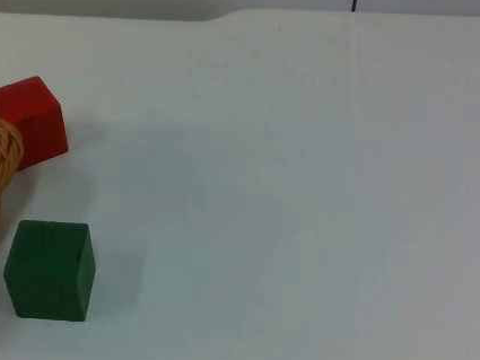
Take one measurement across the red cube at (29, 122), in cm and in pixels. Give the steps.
Actual size ≈ 6.7 cm
Endpoints: (14, 82), (44, 160)
Size in the image = √((44 - 14)² + (160 - 82)²) = 84 px
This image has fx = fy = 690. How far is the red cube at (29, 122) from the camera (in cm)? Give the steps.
Depth = focal length · actual size / size in the image = 690 · 6.7 / 84 = 55.0 cm
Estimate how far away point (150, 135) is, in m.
0.601
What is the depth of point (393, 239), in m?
0.511
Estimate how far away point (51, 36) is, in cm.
70.8
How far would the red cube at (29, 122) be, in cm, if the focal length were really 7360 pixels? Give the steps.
Depth = focal length · actual size / size in the image = 7360 · 6.7 / 84 = 587.0 cm
